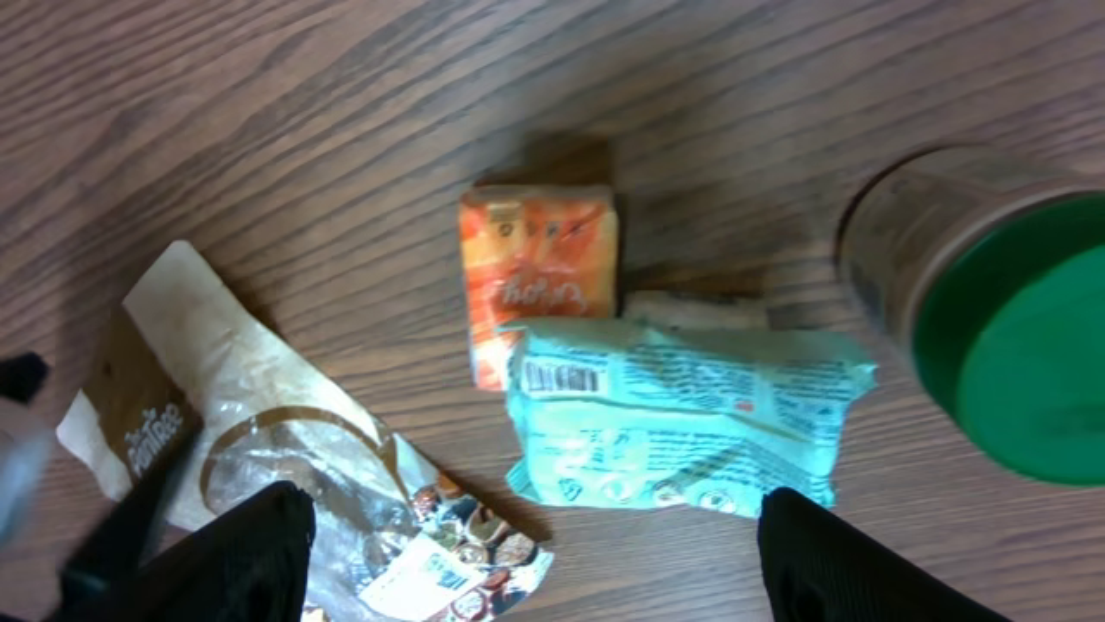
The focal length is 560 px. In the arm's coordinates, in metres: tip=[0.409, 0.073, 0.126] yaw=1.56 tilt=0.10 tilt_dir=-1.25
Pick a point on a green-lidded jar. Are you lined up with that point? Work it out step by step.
Green-lidded jar: pixel (972, 232)
Where the gripper would land: (579, 273)
Offset right in the picture ≈ 0.098 m
Offset up in the picture ≈ 0.030 m
Picture right, in the arm's axes = (cos(yaw), sin(yaw)) = (cos(1.56), sin(1.56)) = (0.011, 1.000)
Picture up, in the arm's axes = (-sin(yaw), cos(yaw)) = (-1.000, 0.011)
Move = offset right * picture right + offset up * picture up = 0.098 * (0.011, 1.000) + 0.030 * (-1.000, 0.011) = (-0.029, 0.098) m
New position = tip + move = (0.409, 0.073) + (-0.029, 0.098) = (0.380, 0.171) m
Distance to move = sqrt((-0.029)^2 + 0.098^2) = 0.102 m
Lined up (within 0.02 m)? 0.102 >= 0.02, so no
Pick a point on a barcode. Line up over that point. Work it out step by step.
Barcode: pixel (549, 379)
Where the gripper would land: (579, 273)
Offset right in the picture ≈ -0.009 m
Offset up in the picture ≈ -0.031 m
Picture right, in the arm's axes = (cos(yaw), sin(yaw)) = (cos(1.56), sin(1.56)) = (0.011, 1.000)
Picture up, in the arm's axes = (-sin(yaw), cos(yaw)) = (-1.000, 0.011)
Move = offset right * picture right + offset up * picture up = -0.009 * (0.011, 1.000) + (-0.031) * (-1.000, 0.011) = (0.031, -0.009) m
New position = tip + move = (0.409, 0.073) + (0.031, -0.009) = (0.440, 0.064) m
Distance to move = sqrt(0.031^2 + (-0.009)^2) = 0.032 m
Lined up already (within 0.02 m)? 0.032 >= 0.02, so no
